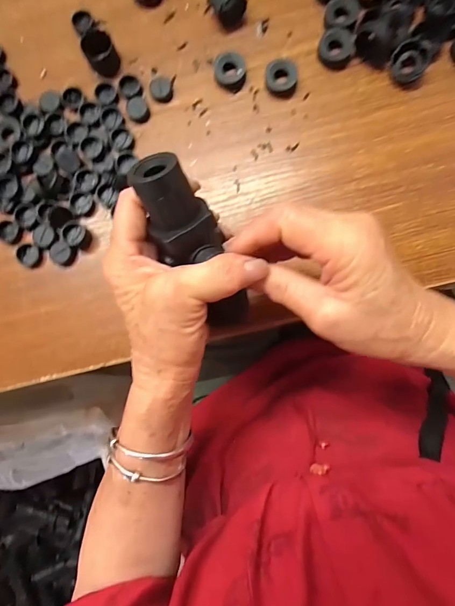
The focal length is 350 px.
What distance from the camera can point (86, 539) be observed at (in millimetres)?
296

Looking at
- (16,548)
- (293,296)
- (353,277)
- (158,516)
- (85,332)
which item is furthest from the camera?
(16,548)

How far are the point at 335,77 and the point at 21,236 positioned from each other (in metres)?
0.324

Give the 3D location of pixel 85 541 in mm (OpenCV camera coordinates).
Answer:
(-119, 201, 296)

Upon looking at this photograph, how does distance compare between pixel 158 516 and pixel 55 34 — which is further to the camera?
pixel 55 34

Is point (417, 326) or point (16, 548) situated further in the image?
point (16, 548)

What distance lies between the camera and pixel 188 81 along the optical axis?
0.331m

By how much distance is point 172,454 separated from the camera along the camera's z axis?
0.267m

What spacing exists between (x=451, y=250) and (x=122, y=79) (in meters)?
0.335

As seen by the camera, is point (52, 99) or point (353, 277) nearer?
point (353, 277)

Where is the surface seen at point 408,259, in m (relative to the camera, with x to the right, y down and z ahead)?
(0.158, -0.038, 0.308)

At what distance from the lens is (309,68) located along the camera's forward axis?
0.324 m

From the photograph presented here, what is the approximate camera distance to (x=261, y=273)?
8.63 inches

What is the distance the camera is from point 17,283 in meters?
0.323

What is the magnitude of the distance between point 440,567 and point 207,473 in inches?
8.86

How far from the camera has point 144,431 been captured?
24.1 cm

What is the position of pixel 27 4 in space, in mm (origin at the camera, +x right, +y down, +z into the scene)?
(-199, -297, 349)

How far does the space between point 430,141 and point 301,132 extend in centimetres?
11.3

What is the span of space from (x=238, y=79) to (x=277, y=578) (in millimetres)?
385

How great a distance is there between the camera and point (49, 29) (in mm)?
343

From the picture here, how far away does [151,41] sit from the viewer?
1.102ft

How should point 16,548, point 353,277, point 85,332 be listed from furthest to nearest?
1. point 16,548
2. point 85,332
3. point 353,277

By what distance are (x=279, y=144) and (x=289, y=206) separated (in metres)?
0.153
